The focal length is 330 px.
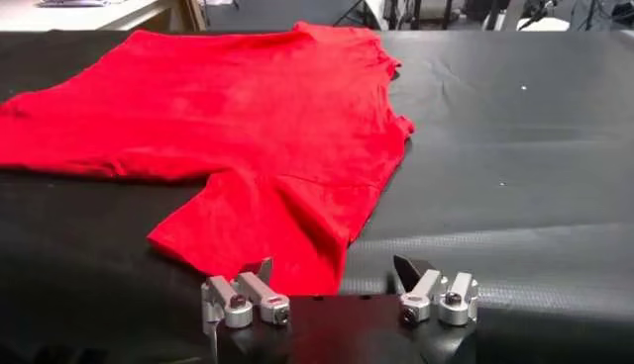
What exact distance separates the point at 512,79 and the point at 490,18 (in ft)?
6.551

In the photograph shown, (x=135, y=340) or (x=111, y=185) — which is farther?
(x=111, y=185)

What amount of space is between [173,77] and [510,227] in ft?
1.585

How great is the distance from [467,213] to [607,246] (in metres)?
0.100

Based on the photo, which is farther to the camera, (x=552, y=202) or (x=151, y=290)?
(x=552, y=202)

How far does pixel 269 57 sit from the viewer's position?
0.535m

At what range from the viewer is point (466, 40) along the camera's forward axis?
58.1 centimetres

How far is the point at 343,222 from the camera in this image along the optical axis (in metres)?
0.258

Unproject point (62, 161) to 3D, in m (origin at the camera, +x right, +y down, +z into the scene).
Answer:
(-0.261, -0.026, 0.329)

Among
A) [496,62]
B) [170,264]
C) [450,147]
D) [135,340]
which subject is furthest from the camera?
[496,62]

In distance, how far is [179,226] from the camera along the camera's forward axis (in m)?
0.251

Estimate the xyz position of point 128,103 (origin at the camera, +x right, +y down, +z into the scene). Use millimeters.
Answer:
(-254, -112, 430)

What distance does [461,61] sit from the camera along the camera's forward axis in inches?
20.17

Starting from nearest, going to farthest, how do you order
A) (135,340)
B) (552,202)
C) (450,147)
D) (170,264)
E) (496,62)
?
(135,340) < (170,264) < (552,202) < (450,147) < (496,62)

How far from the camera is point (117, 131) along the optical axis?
37.7cm

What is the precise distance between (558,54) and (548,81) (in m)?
0.111

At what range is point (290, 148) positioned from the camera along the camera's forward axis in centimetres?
34.3

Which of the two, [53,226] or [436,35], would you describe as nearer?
[53,226]

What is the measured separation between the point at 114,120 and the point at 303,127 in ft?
0.770

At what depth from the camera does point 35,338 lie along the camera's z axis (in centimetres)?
21.0

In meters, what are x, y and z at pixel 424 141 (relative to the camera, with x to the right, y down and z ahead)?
(0.114, -0.050, 0.352)

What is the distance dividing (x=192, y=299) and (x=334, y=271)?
0.322 feet

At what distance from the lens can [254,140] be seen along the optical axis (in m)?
0.354
